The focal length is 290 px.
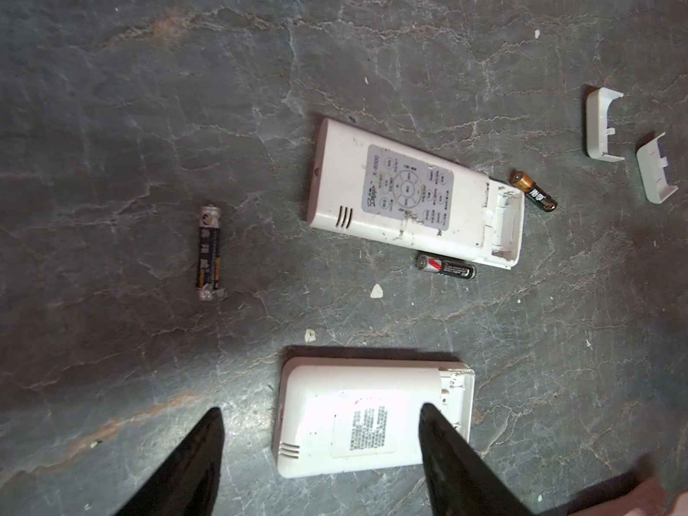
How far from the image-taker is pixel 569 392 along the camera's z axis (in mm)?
260

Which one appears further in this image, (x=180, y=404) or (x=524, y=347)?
(x=524, y=347)

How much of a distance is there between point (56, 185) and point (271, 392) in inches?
5.27

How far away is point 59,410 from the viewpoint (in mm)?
115

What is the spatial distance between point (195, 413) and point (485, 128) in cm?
25.2

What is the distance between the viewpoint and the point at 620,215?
0.964ft

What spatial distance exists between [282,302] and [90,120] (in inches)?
4.65

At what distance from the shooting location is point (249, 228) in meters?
0.149

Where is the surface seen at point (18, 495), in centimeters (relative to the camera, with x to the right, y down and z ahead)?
(-13.4, 9.1, 10.9)

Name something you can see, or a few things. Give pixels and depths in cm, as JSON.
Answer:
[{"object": "loose covers", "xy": [604, 125], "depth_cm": 27.5}, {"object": "desk", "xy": [45, 133], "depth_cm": 11.3}]

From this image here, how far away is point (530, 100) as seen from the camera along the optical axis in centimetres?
24.2

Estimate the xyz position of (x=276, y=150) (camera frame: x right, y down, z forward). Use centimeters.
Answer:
(-3.7, -5.5, 15.5)

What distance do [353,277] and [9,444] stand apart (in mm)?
167

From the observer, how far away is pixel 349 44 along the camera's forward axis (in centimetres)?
17.4

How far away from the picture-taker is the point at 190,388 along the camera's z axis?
13.7 centimetres

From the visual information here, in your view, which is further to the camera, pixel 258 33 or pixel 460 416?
pixel 460 416

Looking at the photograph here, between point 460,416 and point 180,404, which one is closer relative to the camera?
point 180,404

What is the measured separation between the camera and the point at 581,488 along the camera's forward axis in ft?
0.871
